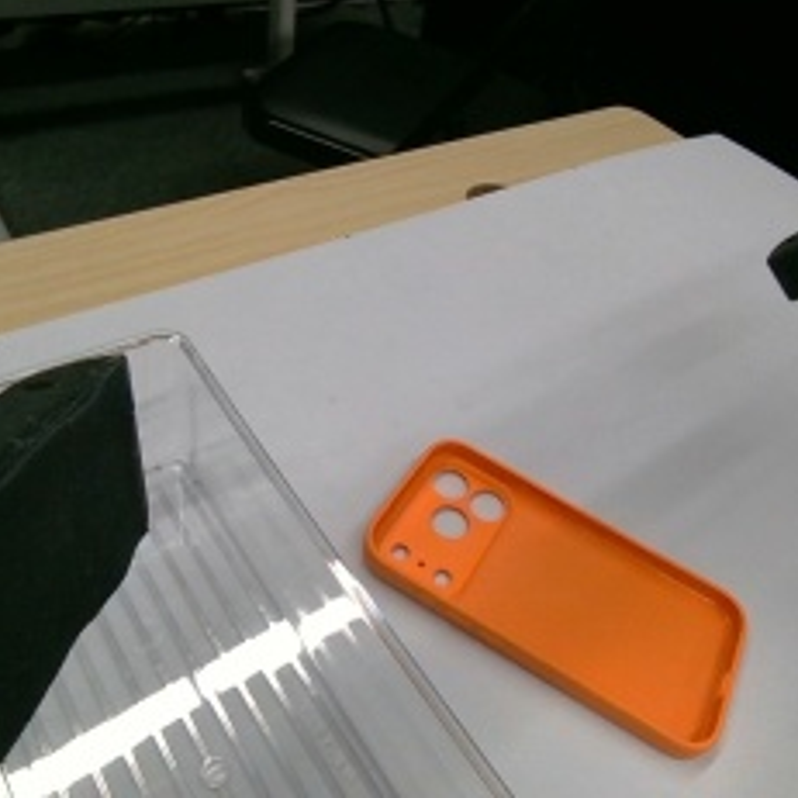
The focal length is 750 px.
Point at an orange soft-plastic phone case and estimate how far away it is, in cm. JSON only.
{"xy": [592, 613], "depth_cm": 30.8}
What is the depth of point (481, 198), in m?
0.515
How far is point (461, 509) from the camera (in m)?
0.331
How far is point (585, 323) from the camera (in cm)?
44.3
